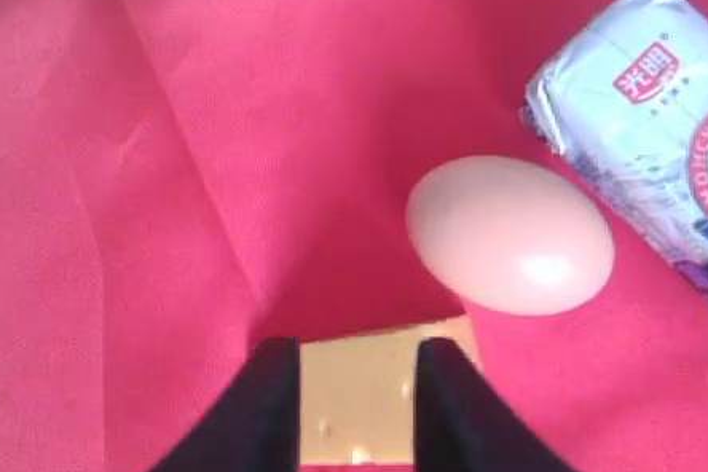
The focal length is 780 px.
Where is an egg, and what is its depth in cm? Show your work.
Position in the image: (509, 233)
Edges: (407, 210), (614, 262)
Size in pixels = √((614 − 407)² + (262 − 210)²) = 213 px
Actual size ≈ 5.9 cm
Distance = focal length × actual size ÷ size in pixels = 780 × 5.9 ÷ 213 = 21.6 cm
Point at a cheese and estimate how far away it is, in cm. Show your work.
Position in the image: (361, 405)
Edges: (387, 331), (389, 464)
Size in pixels = √((389 − 387)² + (464 − 331)²) = 133 px
Actual size ≈ 3.4 cm
Distance = focal length × actual size ÷ size in pixels = 780 × 3.4 ÷ 133 = 19.9 cm
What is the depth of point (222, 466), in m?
0.081
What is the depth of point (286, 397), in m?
0.114
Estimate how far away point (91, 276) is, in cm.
25.3
